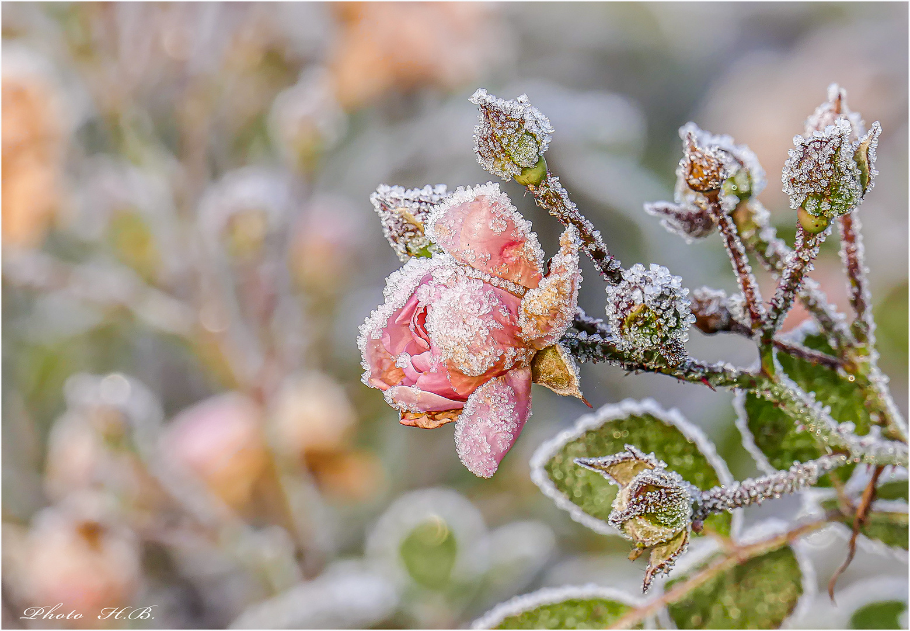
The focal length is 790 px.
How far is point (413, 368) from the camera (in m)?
0.121
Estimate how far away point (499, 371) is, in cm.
11.8
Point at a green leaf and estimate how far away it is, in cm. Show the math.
Location: (614, 439)
Endpoints: (532, 468), (714, 450)
Size in the image = sqrt((714 - 532)^2 + (468 - 450)^2) = 183 px
True size: about 3.6 cm
Distance from the camera = focal length * true size / size in the image = 790 * 3.6 / 183 = 15.5 cm
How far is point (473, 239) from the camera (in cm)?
11.9
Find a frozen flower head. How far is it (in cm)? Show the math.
Location: (470, 325)
Endpoints: (462, 459), (505, 197)
Size in the image = sqrt((505 - 462)^2 + (459 - 197)^2) = 266 px
True size: about 4.0 cm
Distance from the camera = focal length * true size / size in the image = 790 * 4.0 / 266 = 11.9 cm
